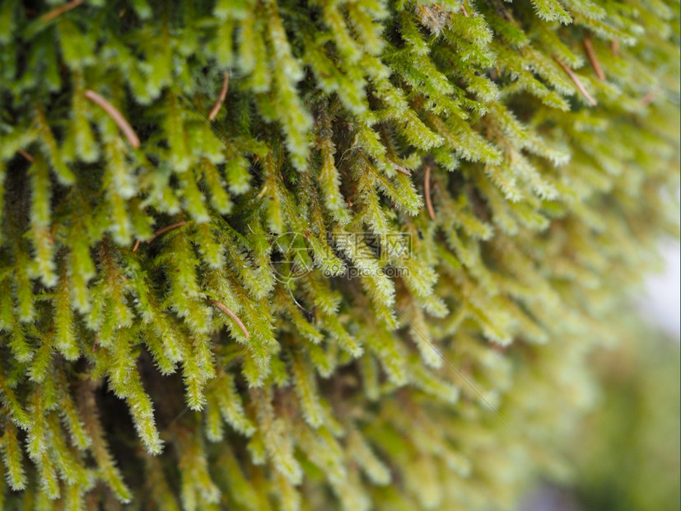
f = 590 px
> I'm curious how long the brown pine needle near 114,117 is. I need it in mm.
12 mm.
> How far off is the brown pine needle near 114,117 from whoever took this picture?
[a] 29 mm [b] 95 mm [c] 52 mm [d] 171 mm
b
